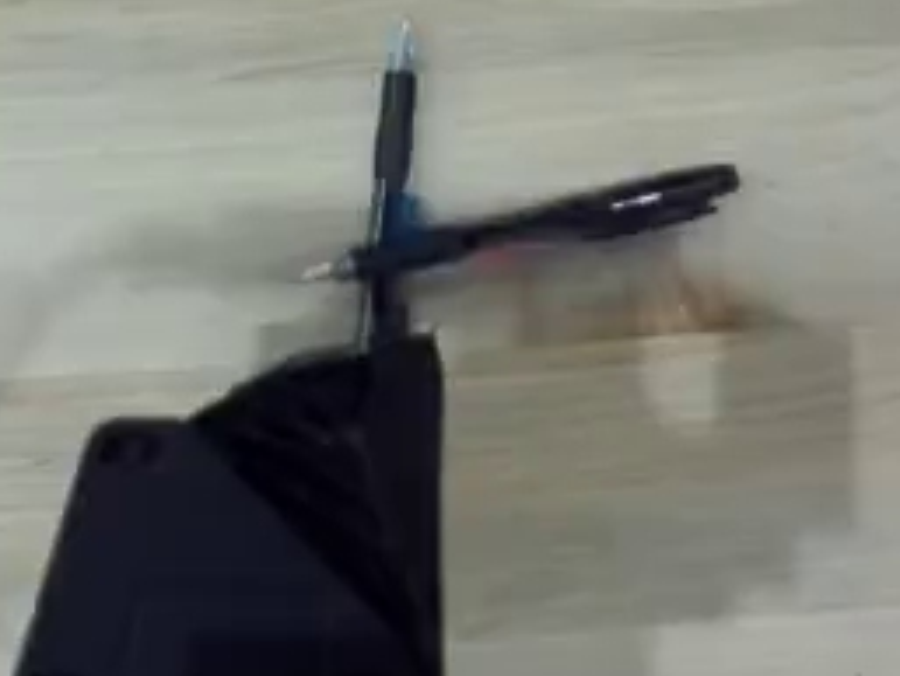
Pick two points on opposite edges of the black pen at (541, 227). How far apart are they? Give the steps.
Physical size ≈ 14.3 cm
Edge pixels: (306, 279), (741, 184)
Size in pixels = sqrt((741 - 306)^2 + (279 - 184)^2) = 445 px
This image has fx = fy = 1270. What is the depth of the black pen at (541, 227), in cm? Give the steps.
Depth = focal length * physical size / size in pixels = 1270 * 14.3 / 445 = 40.8 cm
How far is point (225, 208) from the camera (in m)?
0.407
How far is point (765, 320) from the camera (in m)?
0.414
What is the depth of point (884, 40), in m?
0.422
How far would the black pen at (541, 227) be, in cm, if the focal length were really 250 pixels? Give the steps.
Depth = focal length * physical size / size in pixels = 250 * 14.3 / 445 = 8.0 cm
